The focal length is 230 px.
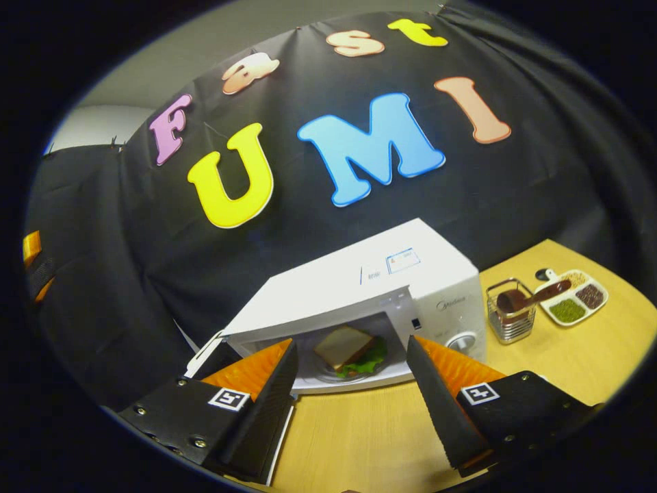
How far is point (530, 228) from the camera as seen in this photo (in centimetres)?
47.8

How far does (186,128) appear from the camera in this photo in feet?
1.920

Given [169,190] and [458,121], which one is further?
[169,190]

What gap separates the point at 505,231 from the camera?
1.662 feet

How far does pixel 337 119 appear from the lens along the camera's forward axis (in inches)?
20.66

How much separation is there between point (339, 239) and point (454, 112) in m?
0.571

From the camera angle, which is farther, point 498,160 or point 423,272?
point 498,160

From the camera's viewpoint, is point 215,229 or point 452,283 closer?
point 452,283

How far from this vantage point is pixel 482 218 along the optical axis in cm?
52.0

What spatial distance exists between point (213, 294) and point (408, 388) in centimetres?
71.6

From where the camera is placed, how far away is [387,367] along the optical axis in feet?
1.122

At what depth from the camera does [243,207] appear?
61.3 centimetres

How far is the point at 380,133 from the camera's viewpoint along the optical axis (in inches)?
20.46

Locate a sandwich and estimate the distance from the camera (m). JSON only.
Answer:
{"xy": [348, 350], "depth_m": 0.396}

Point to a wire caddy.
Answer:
(510,318)

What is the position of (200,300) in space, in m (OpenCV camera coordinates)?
(-0.504, 0.232, 0.734)

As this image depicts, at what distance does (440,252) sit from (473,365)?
0.225 meters

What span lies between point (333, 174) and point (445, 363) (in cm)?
56.1

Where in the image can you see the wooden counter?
[382, 431]

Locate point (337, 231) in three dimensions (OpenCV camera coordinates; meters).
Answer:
(0.023, -0.048, 0.603)

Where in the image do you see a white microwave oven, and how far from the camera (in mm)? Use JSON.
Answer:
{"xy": [382, 288], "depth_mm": 262}
